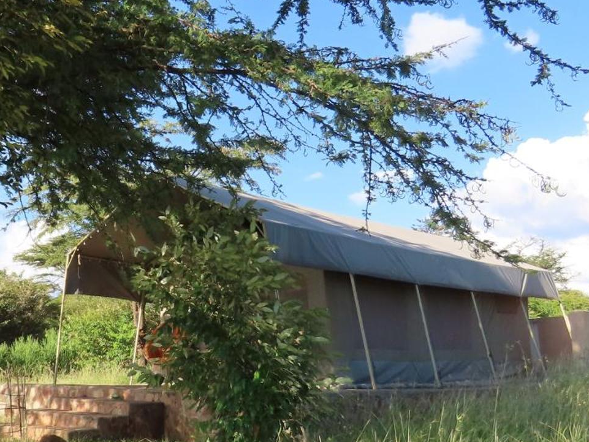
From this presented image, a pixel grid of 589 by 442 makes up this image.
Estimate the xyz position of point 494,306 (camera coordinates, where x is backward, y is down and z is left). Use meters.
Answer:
(-14.16, 1.57, -3.58)

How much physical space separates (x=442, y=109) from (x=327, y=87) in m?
1.14

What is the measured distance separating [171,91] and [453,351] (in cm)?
793

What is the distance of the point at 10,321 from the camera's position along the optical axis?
66.2 ft

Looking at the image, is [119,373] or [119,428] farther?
[119,373]

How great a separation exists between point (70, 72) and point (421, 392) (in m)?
5.80

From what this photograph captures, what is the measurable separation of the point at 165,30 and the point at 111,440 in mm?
5528

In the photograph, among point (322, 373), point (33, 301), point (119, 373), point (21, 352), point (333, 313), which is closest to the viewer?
point (322, 373)

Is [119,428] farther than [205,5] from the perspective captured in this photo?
Yes

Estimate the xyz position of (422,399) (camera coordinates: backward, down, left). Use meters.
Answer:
(-8.45, 1.98, -1.39)

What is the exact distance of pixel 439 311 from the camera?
12.5 meters

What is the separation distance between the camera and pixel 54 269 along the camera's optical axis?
2324 centimetres

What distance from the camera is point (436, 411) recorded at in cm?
685

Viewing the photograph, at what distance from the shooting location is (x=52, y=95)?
5610 mm

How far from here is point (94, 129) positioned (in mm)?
5907

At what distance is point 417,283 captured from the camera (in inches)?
436

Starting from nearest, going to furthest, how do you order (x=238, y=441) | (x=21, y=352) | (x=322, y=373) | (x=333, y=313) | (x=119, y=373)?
(x=238, y=441) → (x=322, y=373) → (x=333, y=313) → (x=119, y=373) → (x=21, y=352)

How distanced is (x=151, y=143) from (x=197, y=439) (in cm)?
261

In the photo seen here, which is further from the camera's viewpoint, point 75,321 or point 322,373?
point 75,321

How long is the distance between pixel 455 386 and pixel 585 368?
62.8 inches

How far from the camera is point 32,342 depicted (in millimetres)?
17210

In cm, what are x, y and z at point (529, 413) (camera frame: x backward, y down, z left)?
(-658, 163, -196)

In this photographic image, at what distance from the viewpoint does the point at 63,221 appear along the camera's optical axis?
27.2 ft
